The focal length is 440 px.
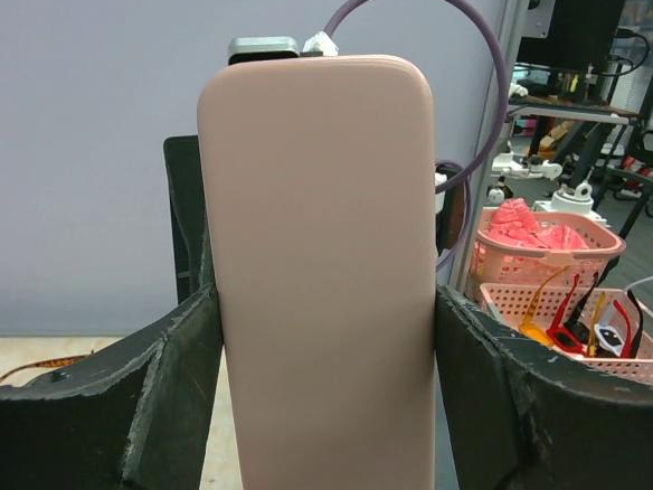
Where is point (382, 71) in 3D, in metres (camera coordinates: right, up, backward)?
(0.016, 0.049, -0.122)

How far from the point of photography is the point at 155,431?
0.089m

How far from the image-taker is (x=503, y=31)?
0.651 meters

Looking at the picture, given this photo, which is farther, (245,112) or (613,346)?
(613,346)

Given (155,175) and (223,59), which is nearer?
(223,59)

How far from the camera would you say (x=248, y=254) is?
13.4 centimetres

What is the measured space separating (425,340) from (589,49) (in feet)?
2.929

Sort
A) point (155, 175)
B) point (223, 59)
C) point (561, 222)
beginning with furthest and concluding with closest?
1. point (561, 222)
2. point (155, 175)
3. point (223, 59)

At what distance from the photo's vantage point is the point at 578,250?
2.615 ft

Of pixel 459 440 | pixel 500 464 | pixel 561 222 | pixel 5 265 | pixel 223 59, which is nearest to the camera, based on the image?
pixel 500 464

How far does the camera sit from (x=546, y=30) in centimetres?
77.2

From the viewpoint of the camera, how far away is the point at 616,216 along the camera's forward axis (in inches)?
117.24

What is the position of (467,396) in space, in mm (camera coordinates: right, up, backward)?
(35, -38, -109)

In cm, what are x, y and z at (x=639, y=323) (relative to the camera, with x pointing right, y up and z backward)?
(50.9, -12.8, -70.3)

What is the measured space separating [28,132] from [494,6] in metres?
0.751

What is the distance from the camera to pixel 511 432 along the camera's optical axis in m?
0.083

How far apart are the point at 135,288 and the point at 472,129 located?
0.673m

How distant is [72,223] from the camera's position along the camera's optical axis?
753mm

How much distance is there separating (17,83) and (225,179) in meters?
0.717

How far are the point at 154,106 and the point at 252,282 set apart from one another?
0.640 metres

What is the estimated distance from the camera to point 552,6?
75.5cm

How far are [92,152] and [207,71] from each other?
233 mm
